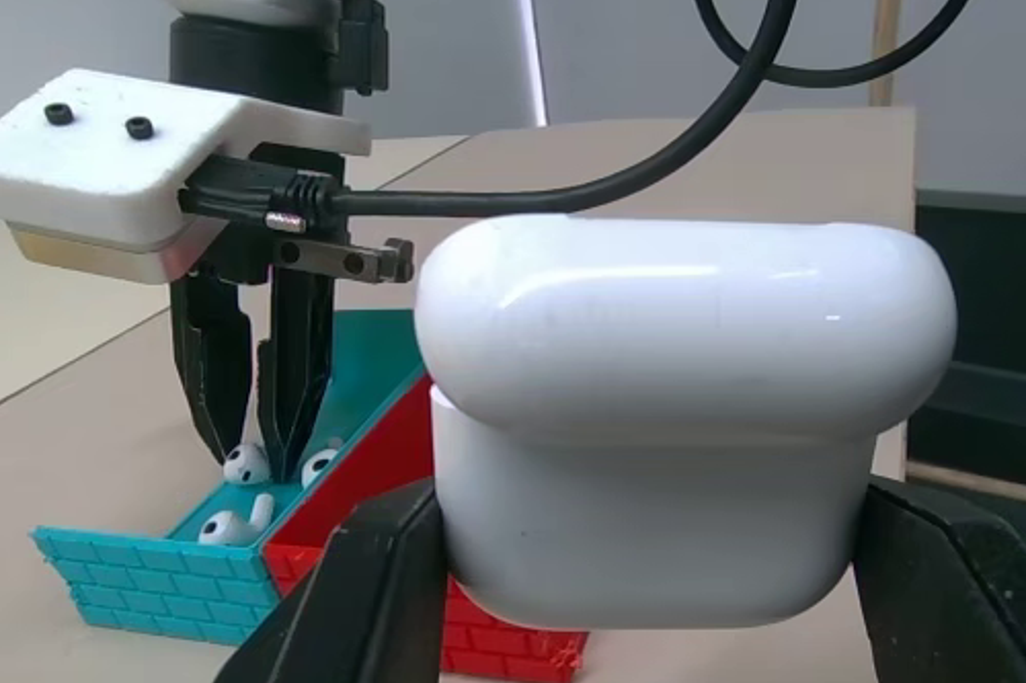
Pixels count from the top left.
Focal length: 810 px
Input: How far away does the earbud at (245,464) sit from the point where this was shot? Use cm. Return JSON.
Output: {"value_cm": 26.3}
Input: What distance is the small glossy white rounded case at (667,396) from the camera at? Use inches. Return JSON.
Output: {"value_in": 2.8}
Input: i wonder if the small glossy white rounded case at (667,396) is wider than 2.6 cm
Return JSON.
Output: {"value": true}
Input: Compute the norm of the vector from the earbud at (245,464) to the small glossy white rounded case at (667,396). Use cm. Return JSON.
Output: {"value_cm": 22.3}
